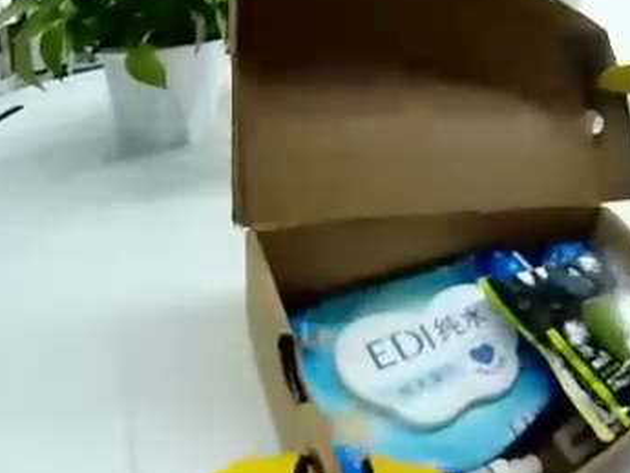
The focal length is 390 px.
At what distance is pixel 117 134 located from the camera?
1.539ft

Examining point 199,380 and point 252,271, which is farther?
point 199,380

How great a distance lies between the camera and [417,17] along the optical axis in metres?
0.194

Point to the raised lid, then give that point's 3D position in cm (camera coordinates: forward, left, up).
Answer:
(417, 70), at (19.9, -5.6, 9.5)

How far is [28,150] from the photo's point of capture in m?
0.436

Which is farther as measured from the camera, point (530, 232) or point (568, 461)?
point (530, 232)

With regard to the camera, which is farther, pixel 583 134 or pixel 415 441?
pixel 583 134

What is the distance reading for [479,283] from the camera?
0.209 metres

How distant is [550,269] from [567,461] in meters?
0.127

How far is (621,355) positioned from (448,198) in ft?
0.466

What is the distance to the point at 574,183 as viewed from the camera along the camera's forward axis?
0.246 meters

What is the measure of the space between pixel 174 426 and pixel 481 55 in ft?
0.948

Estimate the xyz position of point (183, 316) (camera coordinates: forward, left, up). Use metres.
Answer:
(0.249, 0.090, -0.053)

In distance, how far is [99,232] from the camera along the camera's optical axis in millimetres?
309

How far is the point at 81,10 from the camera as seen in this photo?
288 mm

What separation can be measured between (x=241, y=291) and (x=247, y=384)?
0.076 metres

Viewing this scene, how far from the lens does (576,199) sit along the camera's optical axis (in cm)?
24.8

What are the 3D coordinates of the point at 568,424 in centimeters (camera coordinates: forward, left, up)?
(17.2, -15.0, -10.9)
